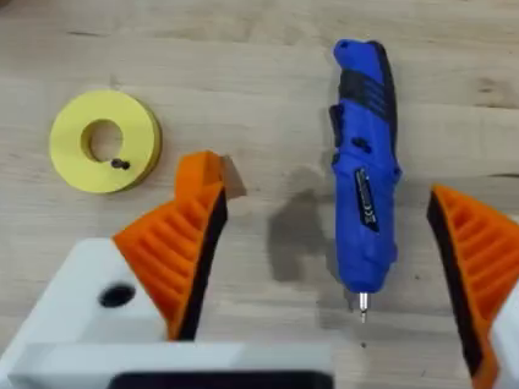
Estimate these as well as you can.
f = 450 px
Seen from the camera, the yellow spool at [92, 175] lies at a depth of 37.7 centimetres.
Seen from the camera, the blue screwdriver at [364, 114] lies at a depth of 35.8 centimetres.
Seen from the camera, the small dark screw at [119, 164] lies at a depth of 36.4 centimetres.
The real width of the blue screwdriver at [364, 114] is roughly 5.3 centimetres.
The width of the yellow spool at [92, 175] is 9.2 centimetres.
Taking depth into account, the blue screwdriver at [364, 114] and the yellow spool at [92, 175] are 23.3 centimetres apart.
